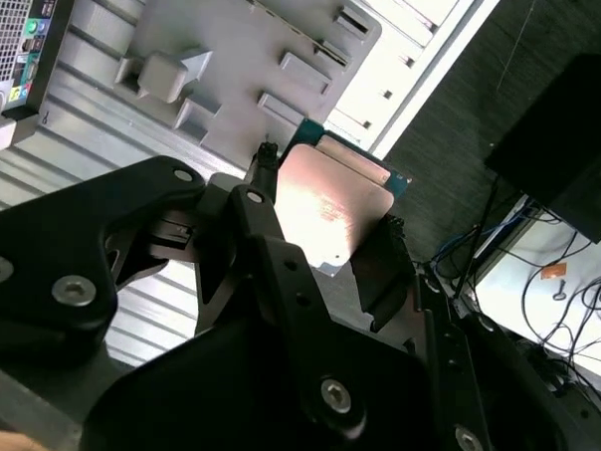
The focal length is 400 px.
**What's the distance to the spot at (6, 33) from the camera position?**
13.1in

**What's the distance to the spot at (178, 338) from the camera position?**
23.4in

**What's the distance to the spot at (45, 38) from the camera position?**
15.3in

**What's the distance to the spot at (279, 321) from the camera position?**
2.8in

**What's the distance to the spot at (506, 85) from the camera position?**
49.3in

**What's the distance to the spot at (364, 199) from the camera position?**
5.6in

